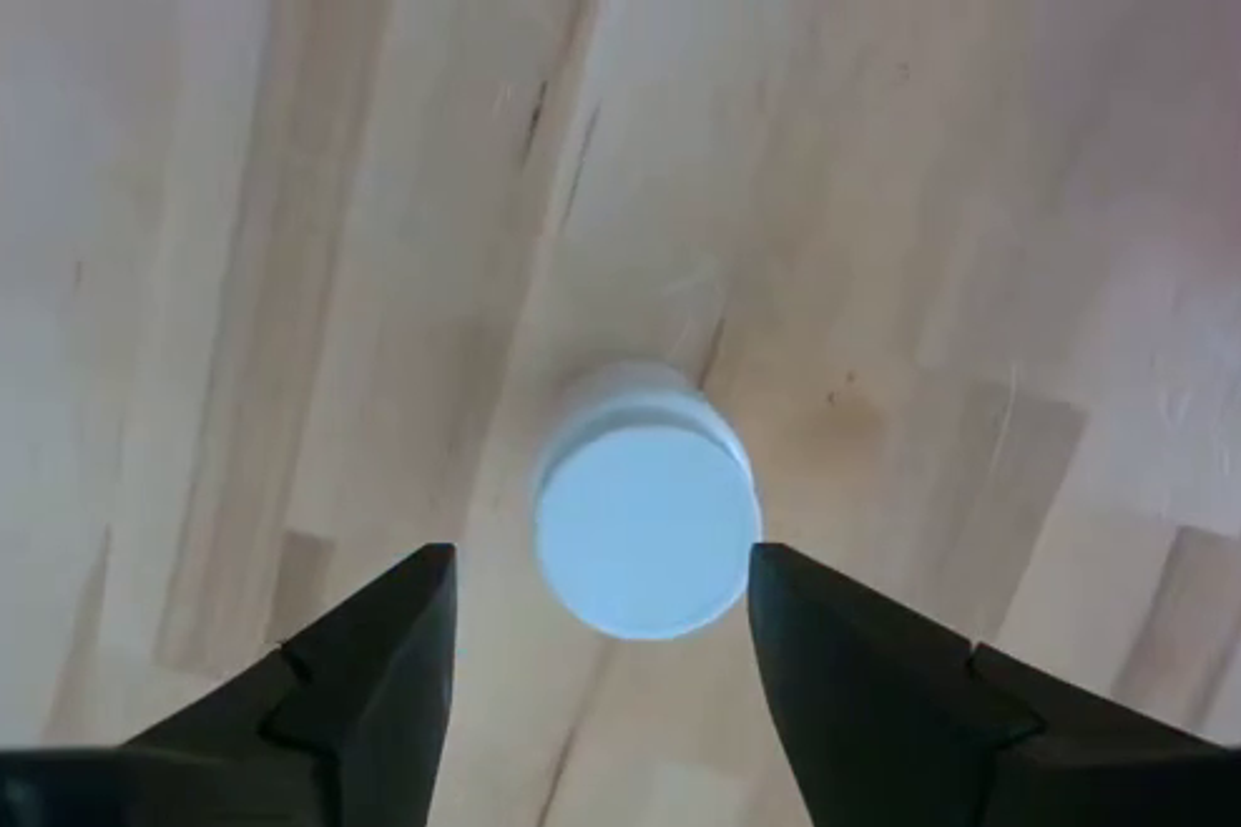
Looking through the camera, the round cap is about 5 in away.
